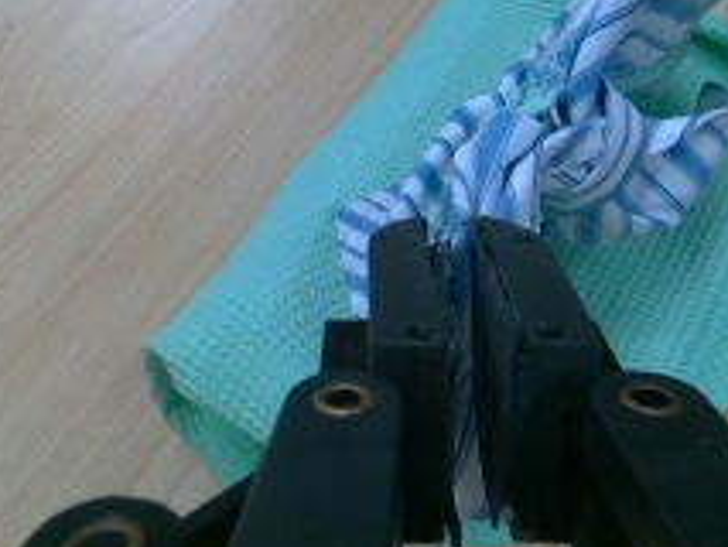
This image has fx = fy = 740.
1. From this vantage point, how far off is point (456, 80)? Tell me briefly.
Seen from the camera, point (456, 80) lies at a depth of 215 mm.
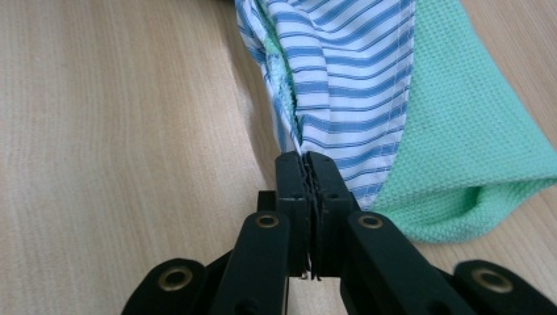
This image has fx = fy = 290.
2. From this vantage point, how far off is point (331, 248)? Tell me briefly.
Seen from the camera, point (331, 248) lies at a depth of 77 mm.
